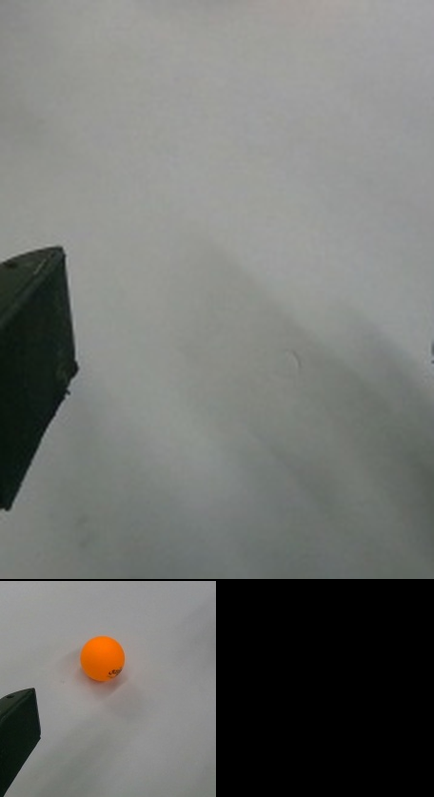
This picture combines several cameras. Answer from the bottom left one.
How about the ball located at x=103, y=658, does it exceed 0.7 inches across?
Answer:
yes
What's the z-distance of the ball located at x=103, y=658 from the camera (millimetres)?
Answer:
approximately 173 millimetres
